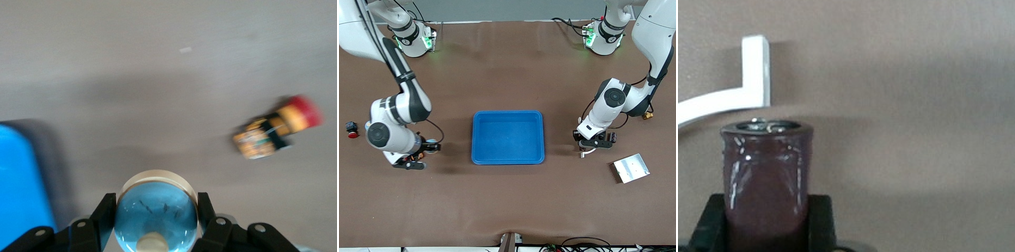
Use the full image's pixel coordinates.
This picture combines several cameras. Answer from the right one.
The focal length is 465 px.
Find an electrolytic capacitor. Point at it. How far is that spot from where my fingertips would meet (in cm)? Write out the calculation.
Where the fingertips would meet: at (768, 238), depth ≈ 16.4 cm
Electrolytic capacitor: at (763, 172), depth ≈ 13.6 cm
Ahead = object depth - fingertip depth = 13.6 - 16.4 = -2.8 cm
Right of the fingertips ≈ 0.0 cm
Down from the fingertips ≈ -3.0 cm
Total distance = √(ahead² + right² + down²) = √((-2.8)² + 0.0² + (-3.0)²) = 4.1 cm
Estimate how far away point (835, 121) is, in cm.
18.4
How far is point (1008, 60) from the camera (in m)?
0.184
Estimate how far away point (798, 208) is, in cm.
13.9
